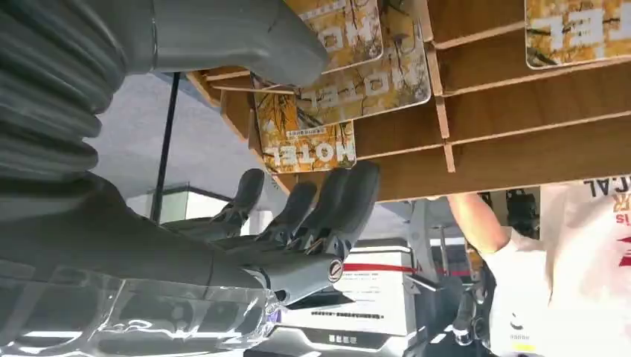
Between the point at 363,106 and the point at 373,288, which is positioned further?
the point at 373,288

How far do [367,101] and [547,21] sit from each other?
6.1cm

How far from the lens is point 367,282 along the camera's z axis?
538.9 centimetres

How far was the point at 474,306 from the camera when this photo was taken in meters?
1.737

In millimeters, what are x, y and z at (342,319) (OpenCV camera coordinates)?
(441, 2328, 5400)

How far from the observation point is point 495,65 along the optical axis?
0.412ft

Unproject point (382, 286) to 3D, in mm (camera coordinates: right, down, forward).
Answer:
(1084, 1742, 5303)

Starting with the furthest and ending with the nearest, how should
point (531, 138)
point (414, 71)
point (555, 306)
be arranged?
point (555, 306), point (531, 138), point (414, 71)

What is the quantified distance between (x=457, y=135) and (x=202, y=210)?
292.4 cm

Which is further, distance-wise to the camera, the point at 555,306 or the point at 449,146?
the point at 555,306

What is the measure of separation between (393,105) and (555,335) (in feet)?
2.618

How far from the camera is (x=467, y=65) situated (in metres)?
0.130

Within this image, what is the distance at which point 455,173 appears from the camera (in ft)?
0.559

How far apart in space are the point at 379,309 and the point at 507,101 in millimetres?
5619

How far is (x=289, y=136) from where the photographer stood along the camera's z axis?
0.171 metres

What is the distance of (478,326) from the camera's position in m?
1.692

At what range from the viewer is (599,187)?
26.44 inches

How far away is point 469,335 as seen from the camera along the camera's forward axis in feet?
5.617

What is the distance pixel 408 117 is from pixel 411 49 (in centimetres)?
5.3

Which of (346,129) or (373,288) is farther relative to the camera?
(373,288)

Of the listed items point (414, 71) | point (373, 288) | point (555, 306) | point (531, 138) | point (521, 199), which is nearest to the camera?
point (414, 71)

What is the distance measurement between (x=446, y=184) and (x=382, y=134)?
43 millimetres

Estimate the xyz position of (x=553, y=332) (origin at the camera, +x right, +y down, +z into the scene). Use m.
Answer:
(0.495, 0.316, 0.663)
